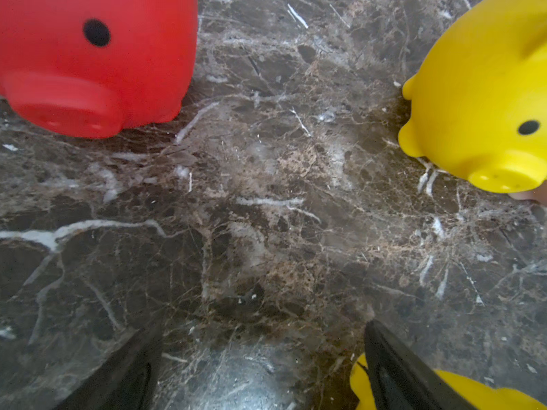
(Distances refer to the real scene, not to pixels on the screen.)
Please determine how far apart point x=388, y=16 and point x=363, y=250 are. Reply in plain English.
roughly 21.7 cm
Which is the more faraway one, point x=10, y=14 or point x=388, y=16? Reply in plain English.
I think point x=388, y=16.
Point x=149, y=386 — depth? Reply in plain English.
It's 8.2 cm away.
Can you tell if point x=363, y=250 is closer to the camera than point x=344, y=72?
Yes
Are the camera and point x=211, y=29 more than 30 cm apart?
No
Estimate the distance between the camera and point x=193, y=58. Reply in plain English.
Approximately 11.7 cm.
